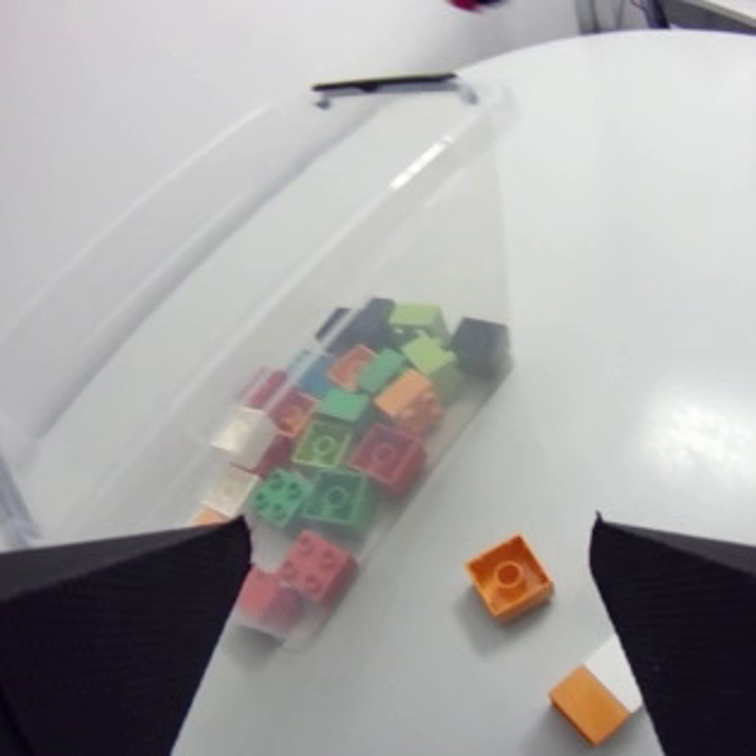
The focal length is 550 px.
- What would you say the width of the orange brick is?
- A grasp on the orange brick requires a jaw opening of about 0.035m.
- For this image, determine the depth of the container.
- As far as I can tell, the container is 0.290m from the camera.
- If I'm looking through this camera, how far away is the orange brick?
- The distance from the camera to the orange brick is 0.253m.
